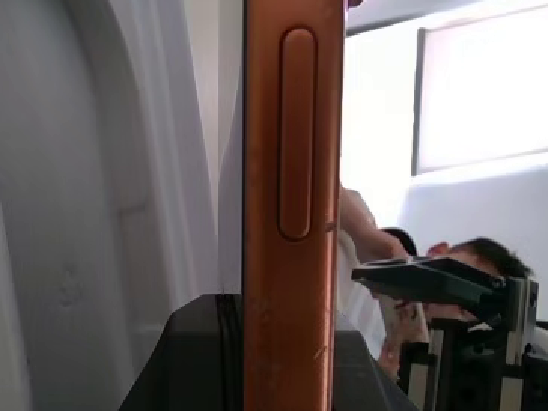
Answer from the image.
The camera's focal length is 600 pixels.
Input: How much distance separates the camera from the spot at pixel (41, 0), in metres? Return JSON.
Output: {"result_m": 0.149}
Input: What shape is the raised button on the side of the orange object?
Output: A long, rounded bar
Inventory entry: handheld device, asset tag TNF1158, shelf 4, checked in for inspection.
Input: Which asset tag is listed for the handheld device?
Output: TNF1158
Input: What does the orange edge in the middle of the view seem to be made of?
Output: It seems to be made of metal with a coloured finish.
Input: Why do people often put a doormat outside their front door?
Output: So that people can wipe dirt and water off their shoes before coming in.
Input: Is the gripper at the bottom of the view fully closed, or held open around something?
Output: Held open around something
